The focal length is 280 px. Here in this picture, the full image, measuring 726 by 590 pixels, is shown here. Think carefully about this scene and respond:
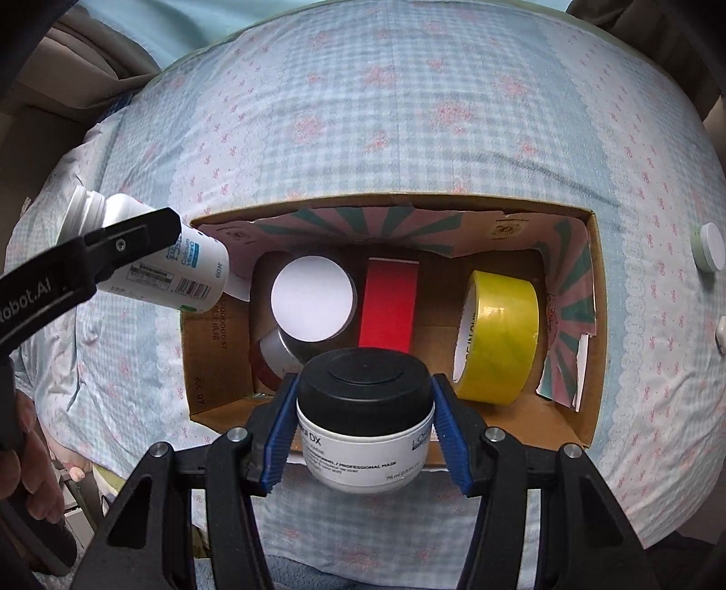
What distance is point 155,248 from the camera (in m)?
0.096

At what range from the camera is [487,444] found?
0.221 feet

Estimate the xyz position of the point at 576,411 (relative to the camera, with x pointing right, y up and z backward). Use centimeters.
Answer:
(15.1, -7.2, -14.3)

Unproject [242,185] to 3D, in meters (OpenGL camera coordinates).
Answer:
(-0.147, 0.153, -0.294)

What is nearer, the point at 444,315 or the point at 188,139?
the point at 444,315

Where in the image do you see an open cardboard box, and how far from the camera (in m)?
[594, 326], 0.135 m

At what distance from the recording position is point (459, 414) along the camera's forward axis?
8.5cm

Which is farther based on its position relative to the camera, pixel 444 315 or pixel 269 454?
pixel 444 315

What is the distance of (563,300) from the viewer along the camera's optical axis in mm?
182

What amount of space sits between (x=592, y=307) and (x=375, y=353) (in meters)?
0.150

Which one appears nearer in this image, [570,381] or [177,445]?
[570,381]

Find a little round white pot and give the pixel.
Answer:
(708, 247)

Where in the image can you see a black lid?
(363, 408)

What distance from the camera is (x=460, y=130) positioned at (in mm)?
238

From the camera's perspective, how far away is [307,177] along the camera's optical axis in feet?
0.901

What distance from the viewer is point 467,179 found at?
0.240 metres

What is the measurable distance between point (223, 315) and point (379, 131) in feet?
0.822

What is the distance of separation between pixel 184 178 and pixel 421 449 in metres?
0.447

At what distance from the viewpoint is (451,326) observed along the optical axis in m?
0.240

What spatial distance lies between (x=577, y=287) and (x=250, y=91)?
48.0 centimetres
